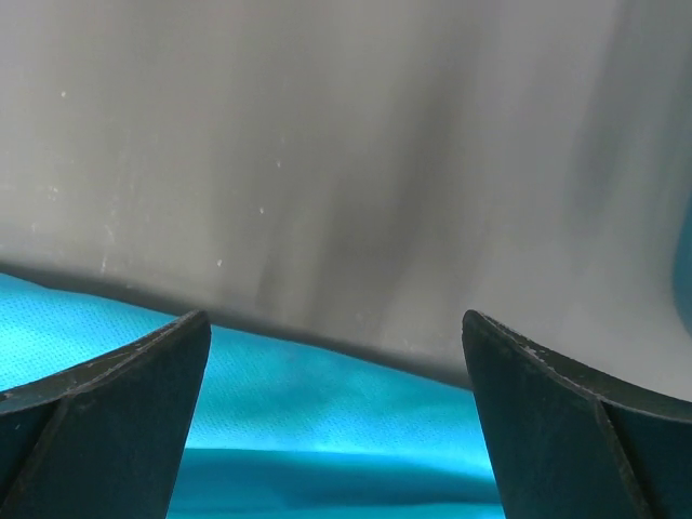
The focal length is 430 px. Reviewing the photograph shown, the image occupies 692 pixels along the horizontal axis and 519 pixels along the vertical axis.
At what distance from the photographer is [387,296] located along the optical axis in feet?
0.575

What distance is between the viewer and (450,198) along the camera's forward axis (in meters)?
0.164

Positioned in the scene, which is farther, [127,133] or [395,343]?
[395,343]

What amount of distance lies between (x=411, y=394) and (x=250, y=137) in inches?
4.69

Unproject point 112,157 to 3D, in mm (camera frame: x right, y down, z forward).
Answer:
(-87, -39, 157)

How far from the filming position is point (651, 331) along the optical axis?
18.3 cm

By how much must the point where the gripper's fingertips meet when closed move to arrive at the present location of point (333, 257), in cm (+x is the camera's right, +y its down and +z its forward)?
(-0.1, -2.2, 2.1)

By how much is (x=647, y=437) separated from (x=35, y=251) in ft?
0.657

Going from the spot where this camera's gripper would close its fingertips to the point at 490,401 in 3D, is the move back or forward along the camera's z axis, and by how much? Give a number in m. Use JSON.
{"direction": "back", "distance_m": 0.026}

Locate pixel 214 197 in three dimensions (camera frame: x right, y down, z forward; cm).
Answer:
(-5.0, -2.5, 16.2)

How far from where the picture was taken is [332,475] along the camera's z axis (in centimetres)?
17.6

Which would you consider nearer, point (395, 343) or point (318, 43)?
point (318, 43)

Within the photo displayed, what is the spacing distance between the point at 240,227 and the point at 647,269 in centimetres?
16.7

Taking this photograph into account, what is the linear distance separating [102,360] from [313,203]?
92mm

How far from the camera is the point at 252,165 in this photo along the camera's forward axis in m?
0.159

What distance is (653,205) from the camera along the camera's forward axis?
0.166m

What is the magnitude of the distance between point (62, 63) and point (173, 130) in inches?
1.69

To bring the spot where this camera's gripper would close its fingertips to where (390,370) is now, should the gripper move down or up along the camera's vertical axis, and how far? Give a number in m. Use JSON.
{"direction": "down", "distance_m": 0.025}

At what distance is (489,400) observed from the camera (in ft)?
0.406

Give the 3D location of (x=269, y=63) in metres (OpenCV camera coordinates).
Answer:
(-0.027, -0.071, 0.149)

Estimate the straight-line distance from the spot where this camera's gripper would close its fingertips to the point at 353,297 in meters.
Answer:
0.027

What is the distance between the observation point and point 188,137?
15.5 cm

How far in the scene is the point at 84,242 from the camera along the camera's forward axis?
166 millimetres

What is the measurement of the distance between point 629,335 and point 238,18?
202 millimetres
